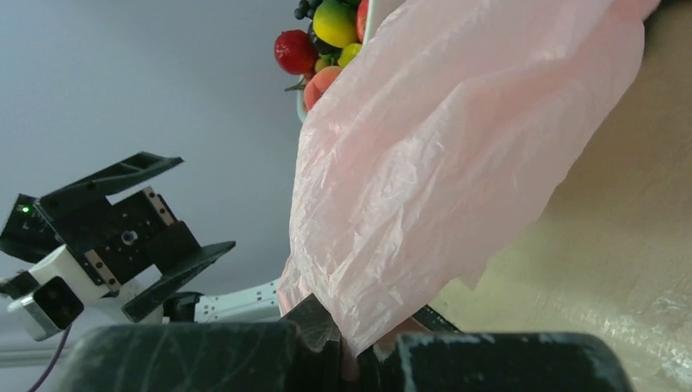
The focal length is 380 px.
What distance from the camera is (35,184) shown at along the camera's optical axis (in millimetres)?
754

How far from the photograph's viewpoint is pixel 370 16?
1.520ft

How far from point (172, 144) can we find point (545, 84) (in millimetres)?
831

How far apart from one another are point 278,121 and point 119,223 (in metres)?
0.556

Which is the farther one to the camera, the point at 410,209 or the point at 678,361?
the point at 678,361

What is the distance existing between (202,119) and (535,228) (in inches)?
28.01

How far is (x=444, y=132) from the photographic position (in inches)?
4.24

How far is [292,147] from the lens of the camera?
902 mm

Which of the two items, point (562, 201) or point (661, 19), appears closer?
point (661, 19)

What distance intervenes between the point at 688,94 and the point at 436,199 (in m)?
0.279

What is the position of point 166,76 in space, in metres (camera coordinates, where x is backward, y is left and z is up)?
(-0.794, 0.375, 0.250)

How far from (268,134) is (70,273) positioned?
1.918 ft

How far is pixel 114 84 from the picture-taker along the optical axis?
767 mm

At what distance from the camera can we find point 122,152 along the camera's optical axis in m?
0.791

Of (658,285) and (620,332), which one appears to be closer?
(658,285)

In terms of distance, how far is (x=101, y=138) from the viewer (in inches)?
30.49

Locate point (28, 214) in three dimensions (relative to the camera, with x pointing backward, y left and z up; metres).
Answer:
(-0.376, 0.315, -0.019)

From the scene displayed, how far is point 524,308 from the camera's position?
0.375m

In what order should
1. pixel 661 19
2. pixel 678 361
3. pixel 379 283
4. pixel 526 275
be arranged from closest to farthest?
pixel 379 283, pixel 678 361, pixel 661 19, pixel 526 275

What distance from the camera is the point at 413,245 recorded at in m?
0.100

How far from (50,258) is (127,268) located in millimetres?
62

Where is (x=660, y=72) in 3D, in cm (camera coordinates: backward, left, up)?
(-27.7, -24.0, 9.4)

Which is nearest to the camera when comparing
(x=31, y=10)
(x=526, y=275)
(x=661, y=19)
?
(x=661, y=19)
